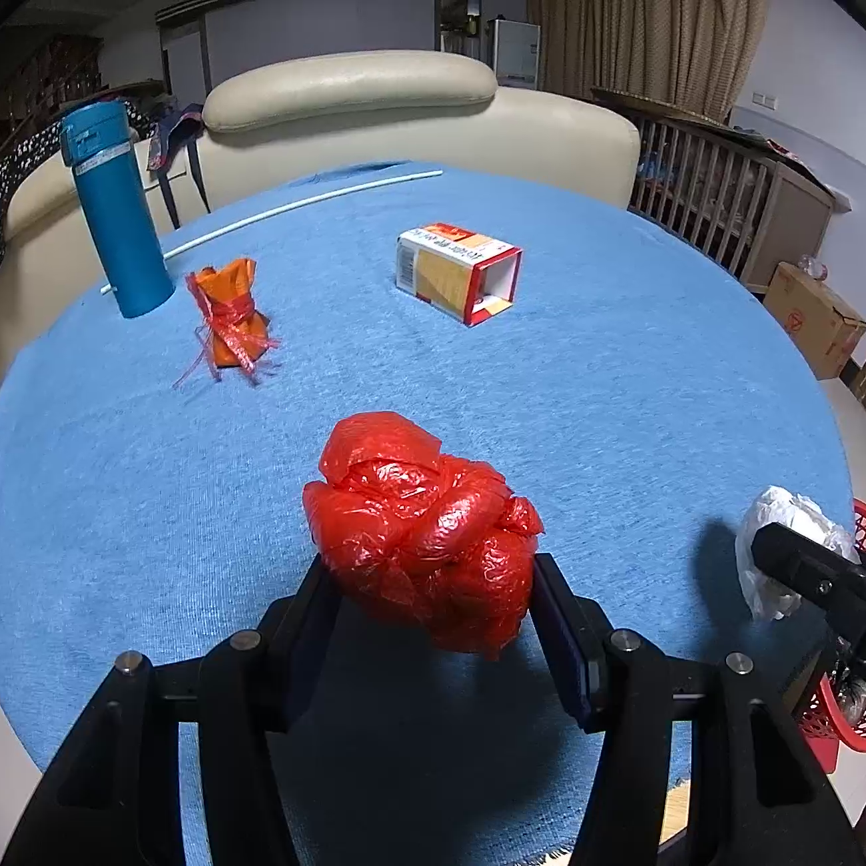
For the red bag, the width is 6 cm.
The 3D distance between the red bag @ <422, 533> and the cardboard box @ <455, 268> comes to 21 cm.
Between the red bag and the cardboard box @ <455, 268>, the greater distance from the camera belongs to the cardboard box.
